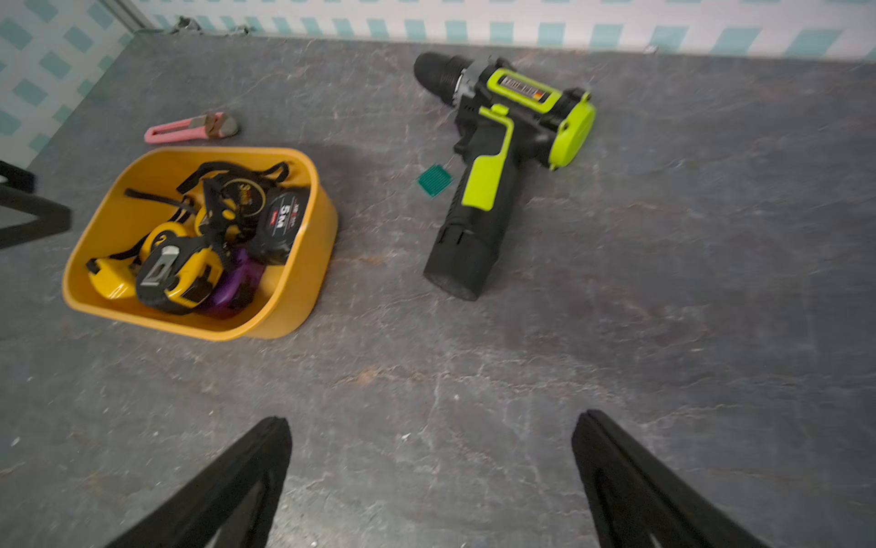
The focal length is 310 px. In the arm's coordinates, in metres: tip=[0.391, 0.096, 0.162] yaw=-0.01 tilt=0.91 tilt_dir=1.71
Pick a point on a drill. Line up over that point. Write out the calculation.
Drill: at (521, 120)
Going straight down, the gripper lands at: (471, 427)
Offset right in the image ~ 0.060 m
Offset up in the image ~ 0.225 m
Image right, in the arm's axes = (cos(yaw), sin(yaw)) = (cos(-0.01), sin(-0.01)) = (1.000, -0.010)
Image up, in the arm's axes = (-sin(yaw), cos(yaw)) = (0.010, 1.000)
Move = offset right * image right + offset up * image up = 0.060 * (1.000, -0.010) + 0.225 * (0.010, 1.000) = (0.062, 0.224) m
Goal = tip + move = (0.391, 0.096) + (0.062, 0.224) = (0.453, 0.320) m
Length of the move = sqrt(0.062**2 + 0.224**2) = 0.232 m
Lined up before the move (within 0.02 m)? 0.232 >= 0.02, so no
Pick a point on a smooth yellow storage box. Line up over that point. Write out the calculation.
Smooth yellow storage box: at (123, 221)
Going straight down, the gripper lands at: (471, 427)
Offset right in the image ~ -0.362 m
Offset up in the image ~ 0.183 m
Image right, in the arm's axes = (cos(yaw), sin(yaw)) = (cos(-0.01), sin(-0.01)) = (1.000, -0.010)
Image up, in the arm's axes = (-sin(yaw), cos(yaw)) = (0.010, 1.000)
Move = offset right * image right + offset up * image up = -0.362 * (1.000, -0.010) + 0.183 * (0.010, 1.000) = (-0.360, 0.187) m
Goal = tip + move = (0.391, 0.096) + (-0.360, 0.187) = (0.031, 0.283) m
Length of the move = sqrt((-0.360)**2 + 0.187**2) = 0.406 m
Lined up before the move (within 0.02 m)? 0.406 >= 0.02, so no
